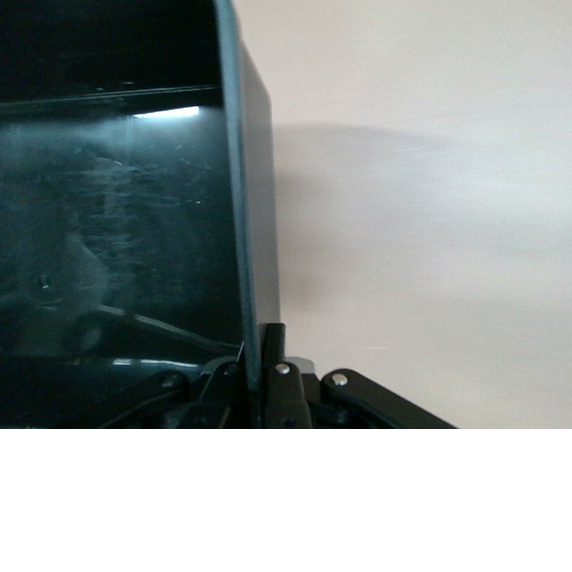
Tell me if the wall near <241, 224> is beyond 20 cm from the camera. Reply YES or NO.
NO
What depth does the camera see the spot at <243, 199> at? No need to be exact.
about 10 cm
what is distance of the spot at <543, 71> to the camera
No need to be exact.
about 24 cm
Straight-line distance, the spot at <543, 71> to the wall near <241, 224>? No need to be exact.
about 26 cm
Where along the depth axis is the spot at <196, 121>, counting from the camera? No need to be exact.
about 20 cm
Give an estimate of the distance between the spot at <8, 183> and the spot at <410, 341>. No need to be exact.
about 31 cm
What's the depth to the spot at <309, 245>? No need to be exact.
about 27 cm
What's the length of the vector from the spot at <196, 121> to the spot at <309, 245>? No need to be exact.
about 13 cm
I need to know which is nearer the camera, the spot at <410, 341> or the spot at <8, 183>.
the spot at <8, 183>
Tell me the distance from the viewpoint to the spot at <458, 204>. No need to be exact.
about 26 cm
